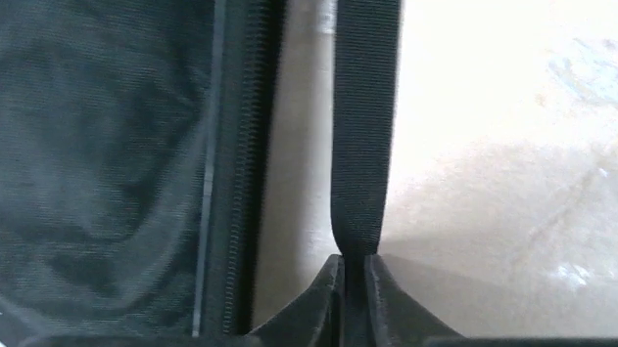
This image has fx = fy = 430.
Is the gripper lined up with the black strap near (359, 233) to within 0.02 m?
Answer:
yes
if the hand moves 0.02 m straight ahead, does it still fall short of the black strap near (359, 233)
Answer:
no
